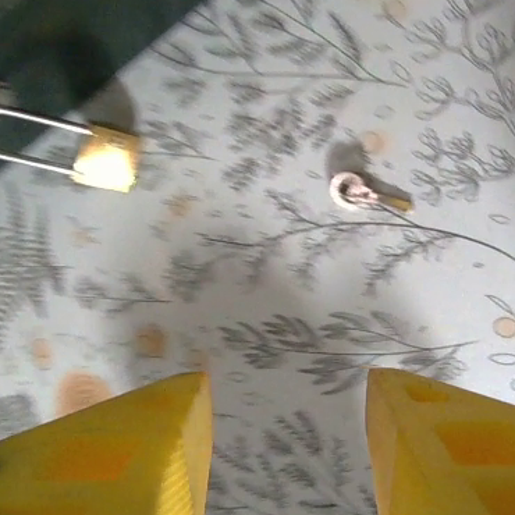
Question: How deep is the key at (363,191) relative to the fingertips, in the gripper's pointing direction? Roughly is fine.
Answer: 5 inches

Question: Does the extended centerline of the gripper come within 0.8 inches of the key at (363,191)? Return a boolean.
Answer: False

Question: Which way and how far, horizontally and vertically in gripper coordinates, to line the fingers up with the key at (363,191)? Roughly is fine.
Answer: 1 inch to the right / 1 inch down

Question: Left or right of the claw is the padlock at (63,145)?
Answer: Left

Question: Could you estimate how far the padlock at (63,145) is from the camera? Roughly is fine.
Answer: 11 inches

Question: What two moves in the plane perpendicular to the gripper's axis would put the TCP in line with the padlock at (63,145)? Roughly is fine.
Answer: 5 inches to the left and 1 inch down

